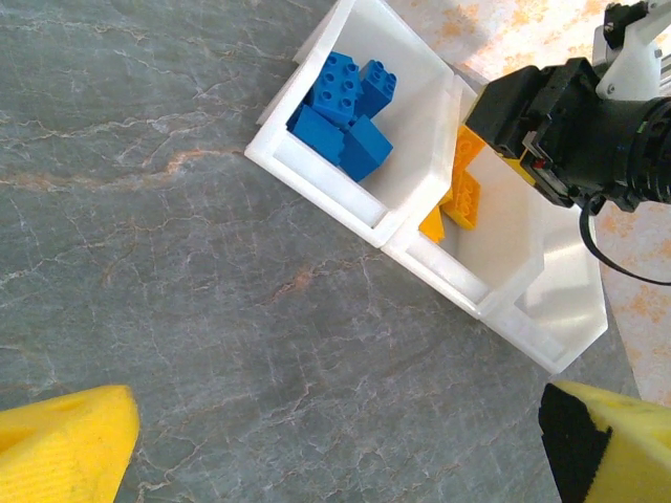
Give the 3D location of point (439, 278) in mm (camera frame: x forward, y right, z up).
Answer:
(330, 88, -21)

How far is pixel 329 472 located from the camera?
255 millimetres

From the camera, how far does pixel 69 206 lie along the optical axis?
0.217 meters

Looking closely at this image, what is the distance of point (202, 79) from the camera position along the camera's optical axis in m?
0.299

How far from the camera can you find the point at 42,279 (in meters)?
0.199

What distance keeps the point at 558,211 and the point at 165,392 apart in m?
0.434

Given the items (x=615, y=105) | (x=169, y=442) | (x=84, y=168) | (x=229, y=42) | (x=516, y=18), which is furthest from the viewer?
(x=516, y=18)

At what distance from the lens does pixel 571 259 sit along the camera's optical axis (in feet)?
1.463

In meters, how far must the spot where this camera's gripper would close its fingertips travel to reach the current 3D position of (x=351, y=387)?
0.202

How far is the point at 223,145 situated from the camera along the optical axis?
0.291 m

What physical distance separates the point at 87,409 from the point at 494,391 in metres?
0.373

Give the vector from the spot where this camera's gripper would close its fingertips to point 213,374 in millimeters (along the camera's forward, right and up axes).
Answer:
(139, -67, -34)

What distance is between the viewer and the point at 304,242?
12.00 inches

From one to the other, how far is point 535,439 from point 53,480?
42.7 centimetres

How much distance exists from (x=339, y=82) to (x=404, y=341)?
209 mm

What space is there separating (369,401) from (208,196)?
0.590 feet

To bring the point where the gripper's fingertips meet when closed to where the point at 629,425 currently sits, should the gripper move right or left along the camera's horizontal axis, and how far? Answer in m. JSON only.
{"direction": "right", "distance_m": 0.048}

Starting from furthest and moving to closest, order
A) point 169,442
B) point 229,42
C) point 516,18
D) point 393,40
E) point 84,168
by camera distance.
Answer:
point 516,18, point 393,40, point 229,42, point 84,168, point 169,442

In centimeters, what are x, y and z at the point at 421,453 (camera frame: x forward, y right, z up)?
(30.4, 6.8, -14.9)

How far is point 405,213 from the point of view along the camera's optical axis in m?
0.299

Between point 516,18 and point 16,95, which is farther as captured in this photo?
point 516,18

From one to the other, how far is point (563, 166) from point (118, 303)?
0.282 metres

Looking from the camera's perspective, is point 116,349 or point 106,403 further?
point 116,349

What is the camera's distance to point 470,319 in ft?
1.295

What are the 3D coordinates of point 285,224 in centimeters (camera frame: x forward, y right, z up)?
(29.9, -3.2, 2.0)

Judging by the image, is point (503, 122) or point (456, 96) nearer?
point (503, 122)

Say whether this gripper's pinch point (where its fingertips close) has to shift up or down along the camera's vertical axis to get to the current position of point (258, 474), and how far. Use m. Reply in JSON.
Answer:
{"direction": "down", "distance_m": 0.089}
